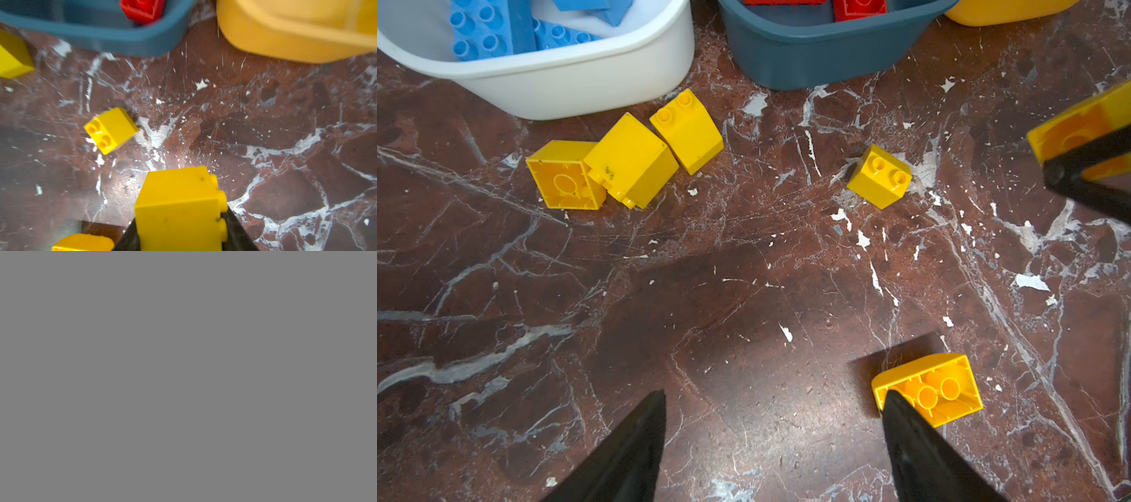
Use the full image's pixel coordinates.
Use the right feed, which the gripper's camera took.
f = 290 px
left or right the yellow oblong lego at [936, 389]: Right
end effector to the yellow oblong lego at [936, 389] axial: 5.9 cm
